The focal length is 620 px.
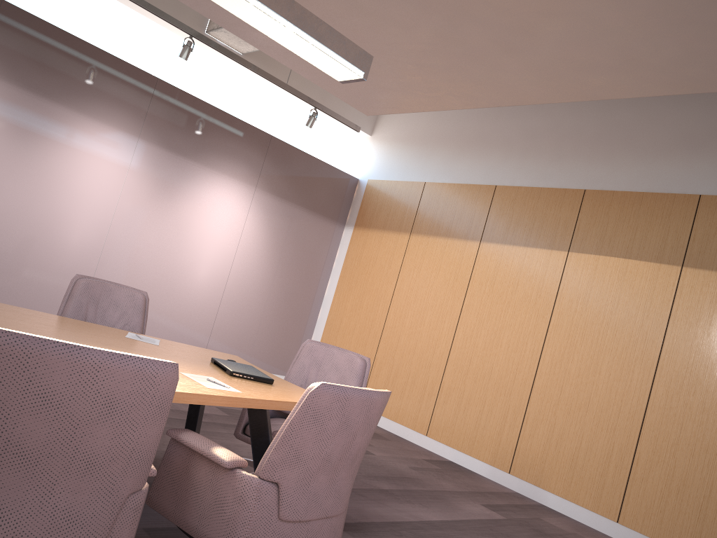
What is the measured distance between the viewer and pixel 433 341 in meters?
7.09

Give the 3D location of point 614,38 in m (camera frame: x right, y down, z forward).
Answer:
(1.45, -1.31, 3.52)

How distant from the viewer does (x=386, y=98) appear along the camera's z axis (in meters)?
5.49

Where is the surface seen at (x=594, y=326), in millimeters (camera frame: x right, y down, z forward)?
(2204, 534, 5807)

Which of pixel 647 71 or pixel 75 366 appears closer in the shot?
pixel 75 366

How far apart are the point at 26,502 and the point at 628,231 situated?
5.57 metres

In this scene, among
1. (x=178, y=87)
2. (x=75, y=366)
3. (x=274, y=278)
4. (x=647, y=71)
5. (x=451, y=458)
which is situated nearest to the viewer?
(x=75, y=366)

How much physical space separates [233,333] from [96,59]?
3461mm

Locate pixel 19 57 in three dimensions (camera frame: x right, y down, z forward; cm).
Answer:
(-318, -198, 582)

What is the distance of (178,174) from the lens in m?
7.01

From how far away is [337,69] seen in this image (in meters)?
3.28

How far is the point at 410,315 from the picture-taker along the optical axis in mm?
7441

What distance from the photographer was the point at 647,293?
18.2 ft

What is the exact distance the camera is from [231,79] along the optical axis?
7642 millimetres

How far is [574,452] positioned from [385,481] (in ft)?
6.25

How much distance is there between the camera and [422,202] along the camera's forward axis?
7785 millimetres

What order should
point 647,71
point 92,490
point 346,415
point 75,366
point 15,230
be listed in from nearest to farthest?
point 75,366 < point 92,490 < point 346,415 < point 647,71 < point 15,230

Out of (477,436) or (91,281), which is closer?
(91,281)

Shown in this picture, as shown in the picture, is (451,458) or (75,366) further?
(451,458)

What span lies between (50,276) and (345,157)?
434cm

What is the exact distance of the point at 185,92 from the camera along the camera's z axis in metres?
6.93

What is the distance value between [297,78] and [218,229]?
7.21ft

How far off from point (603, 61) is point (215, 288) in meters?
5.15
